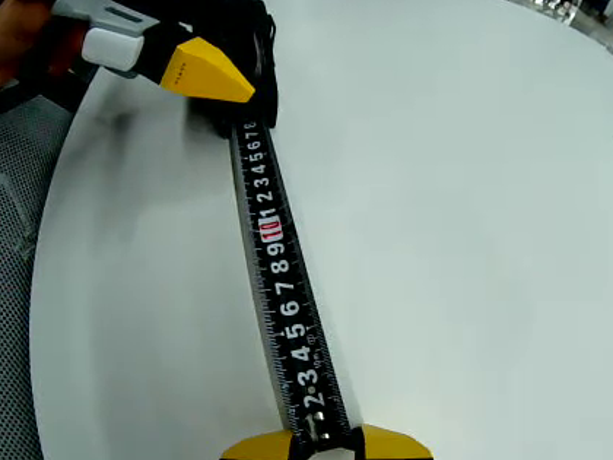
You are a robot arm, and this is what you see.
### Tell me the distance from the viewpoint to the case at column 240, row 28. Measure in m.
~0.158 m.

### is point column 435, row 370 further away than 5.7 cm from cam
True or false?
True.

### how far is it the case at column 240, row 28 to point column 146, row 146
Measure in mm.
~106 mm.

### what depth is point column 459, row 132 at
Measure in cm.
~19.9 cm.

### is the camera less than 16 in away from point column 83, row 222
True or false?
True.

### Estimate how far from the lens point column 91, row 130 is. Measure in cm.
~22.3 cm.

